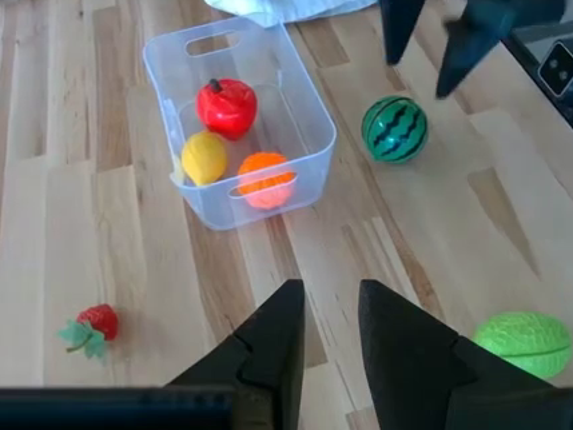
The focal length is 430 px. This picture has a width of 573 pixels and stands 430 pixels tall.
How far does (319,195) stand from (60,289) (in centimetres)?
24.8

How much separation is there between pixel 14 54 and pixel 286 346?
25.55 inches

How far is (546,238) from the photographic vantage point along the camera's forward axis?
0.38m

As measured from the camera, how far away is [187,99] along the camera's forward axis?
49.1cm

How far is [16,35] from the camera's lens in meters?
0.59

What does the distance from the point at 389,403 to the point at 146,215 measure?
37.5 centimetres

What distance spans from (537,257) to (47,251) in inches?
17.50

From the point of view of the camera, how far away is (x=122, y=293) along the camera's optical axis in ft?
1.25

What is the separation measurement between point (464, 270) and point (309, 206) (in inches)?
5.91

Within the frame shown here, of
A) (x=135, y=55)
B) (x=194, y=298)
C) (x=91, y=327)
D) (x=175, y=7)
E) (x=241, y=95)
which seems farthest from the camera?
(x=175, y=7)

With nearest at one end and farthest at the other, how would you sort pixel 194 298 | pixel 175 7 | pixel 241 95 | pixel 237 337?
pixel 237 337 < pixel 194 298 < pixel 241 95 < pixel 175 7

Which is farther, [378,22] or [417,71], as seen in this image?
[378,22]

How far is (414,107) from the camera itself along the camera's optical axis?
1.306 feet

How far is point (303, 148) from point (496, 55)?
262 millimetres

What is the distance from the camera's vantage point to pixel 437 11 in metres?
0.55

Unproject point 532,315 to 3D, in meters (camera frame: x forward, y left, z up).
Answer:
(0.311, -0.182, -0.075)

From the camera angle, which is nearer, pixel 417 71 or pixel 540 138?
pixel 540 138

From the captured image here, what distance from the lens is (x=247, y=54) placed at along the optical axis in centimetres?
48.3

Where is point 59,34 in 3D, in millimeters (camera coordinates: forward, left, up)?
(583, 299, 238)

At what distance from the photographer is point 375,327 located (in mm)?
88

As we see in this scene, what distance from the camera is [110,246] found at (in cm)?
40.6

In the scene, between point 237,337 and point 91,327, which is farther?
point 91,327

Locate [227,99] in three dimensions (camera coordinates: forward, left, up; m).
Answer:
(0.413, 0.055, 0.109)
